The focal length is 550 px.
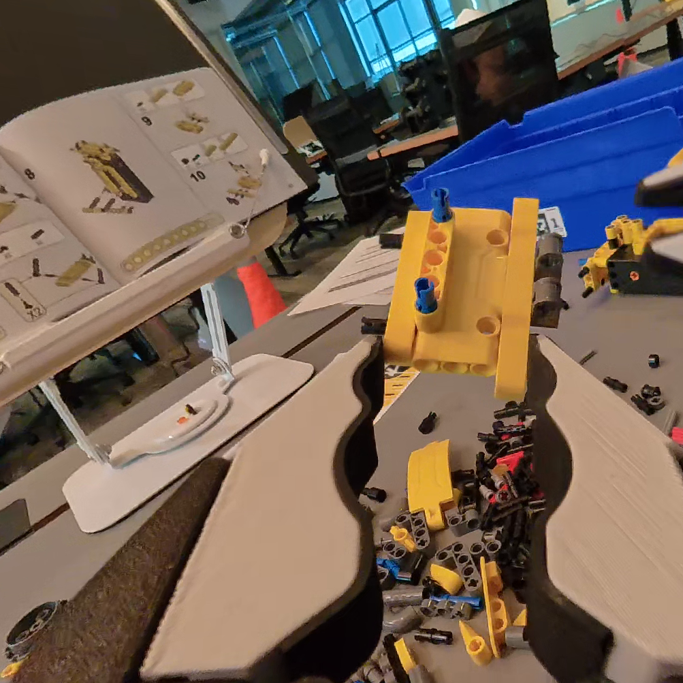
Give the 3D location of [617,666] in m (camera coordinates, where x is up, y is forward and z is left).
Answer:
(-0.038, 0.056, -0.033)

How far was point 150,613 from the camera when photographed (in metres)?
0.07

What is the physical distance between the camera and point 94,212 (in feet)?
1.46

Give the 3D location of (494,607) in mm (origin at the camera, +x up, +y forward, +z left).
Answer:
(-106, 201, -62)

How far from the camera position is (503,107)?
211.1 cm

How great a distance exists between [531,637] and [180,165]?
47.2 centimetres

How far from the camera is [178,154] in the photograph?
48.7 centimetres

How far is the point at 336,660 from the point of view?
69 millimetres

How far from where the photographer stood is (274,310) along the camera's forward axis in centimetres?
317.0

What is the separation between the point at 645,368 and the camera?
11.48 inches

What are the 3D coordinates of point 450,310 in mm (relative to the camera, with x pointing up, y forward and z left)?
(8, 152, -32)

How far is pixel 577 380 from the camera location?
0.348 ft

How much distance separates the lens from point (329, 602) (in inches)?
2.67
